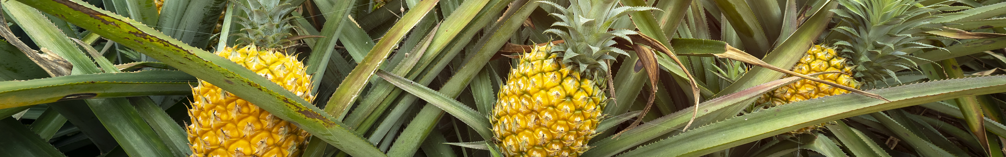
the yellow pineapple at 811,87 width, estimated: 5 in
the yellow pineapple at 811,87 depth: 28 in
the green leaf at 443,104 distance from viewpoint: 27 in
